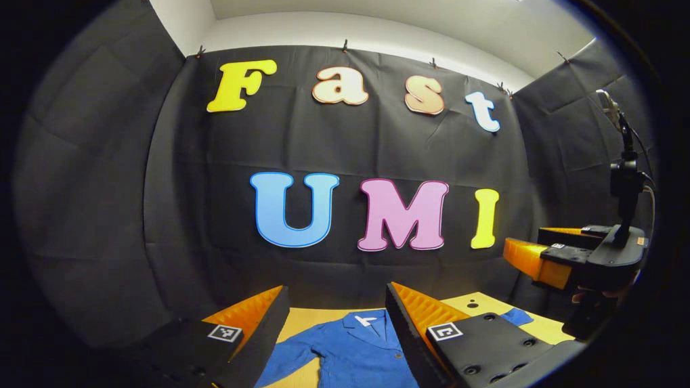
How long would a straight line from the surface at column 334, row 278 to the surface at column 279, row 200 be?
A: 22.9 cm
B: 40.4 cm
B: 40.4 cm
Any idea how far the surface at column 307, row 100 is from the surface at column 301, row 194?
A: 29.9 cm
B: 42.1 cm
B: 42.1 cm
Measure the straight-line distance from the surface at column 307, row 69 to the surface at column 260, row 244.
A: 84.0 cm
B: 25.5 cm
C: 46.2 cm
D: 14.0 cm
A: 84.0 cm
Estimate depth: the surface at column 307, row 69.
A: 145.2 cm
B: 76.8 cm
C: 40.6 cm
B: 76.8 cm
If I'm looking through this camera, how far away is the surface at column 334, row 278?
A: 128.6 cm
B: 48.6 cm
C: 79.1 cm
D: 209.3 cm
C: 79.1 cm
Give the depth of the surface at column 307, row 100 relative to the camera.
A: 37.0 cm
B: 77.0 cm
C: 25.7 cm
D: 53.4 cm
B: 77.0 cm
